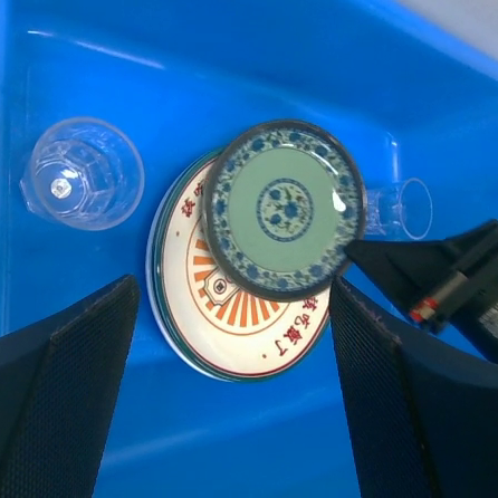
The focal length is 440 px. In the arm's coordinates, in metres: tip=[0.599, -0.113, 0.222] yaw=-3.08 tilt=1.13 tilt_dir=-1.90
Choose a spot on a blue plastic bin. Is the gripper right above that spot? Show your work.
Blue plastic bin: at (183, 54)
Where the gripper would land: (61, 281)
Offset right in the image ≈ 0.075 m
Offset up in the image ≈ 0.179 m
Image right, in the arm's axes = (cos(yaw), sin(yaw)) = (cos(-3.08), sin(-3.08)) = (-0.998, -0.062)
Image up, in the arm's axes = (-sin(yaw), cos(yaw)) = (0.062, -0.998)
Move = offset right · image right + offset up · image up = 0.075 · (-0.998, -0.062) + 0.179 · (0.062, -0.998) = (-0.064, -0.183) m
Goal = tip + move = (0.599, -0.113) + (-0.064, -0.183) = (0.535, -0.296) m
Length of the move = √((-0.064)² + (-0.183)²) = 0.194 m
Lined up (within 0.02 m)? 0.194 ≥ 0.02, so no
